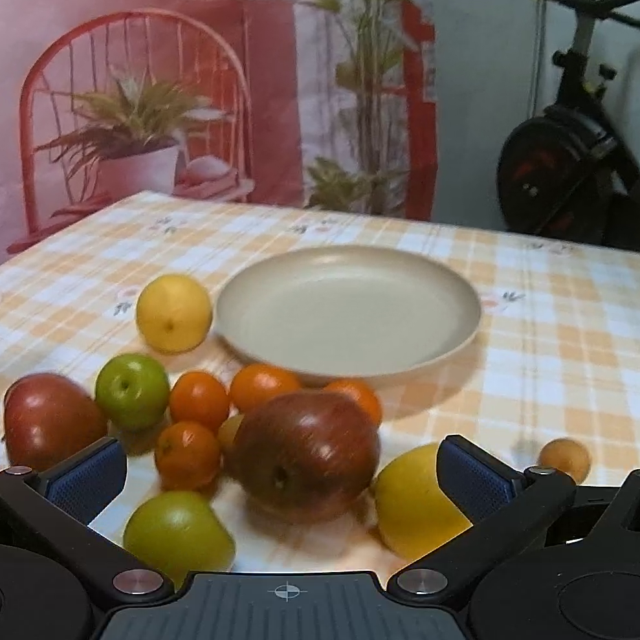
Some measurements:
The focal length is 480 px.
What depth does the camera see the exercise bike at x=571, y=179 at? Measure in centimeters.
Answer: Roughly 113.9cm from the viewpoint.
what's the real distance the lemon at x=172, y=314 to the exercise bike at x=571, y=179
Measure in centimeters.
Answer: 127.7cm
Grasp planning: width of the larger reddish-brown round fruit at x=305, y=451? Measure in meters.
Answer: The larger reddish-brown round fruit at x=305, y=451: about 0.063m.
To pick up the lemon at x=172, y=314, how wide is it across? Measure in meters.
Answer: Around 0.054m, I'd say.
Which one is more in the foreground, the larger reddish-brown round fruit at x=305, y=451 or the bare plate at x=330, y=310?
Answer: The larger reddish-brown round fruit is nearer the lens.
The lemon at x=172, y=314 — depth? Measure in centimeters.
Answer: The lemon at x=172, y=314 sits about 31.8cm away.
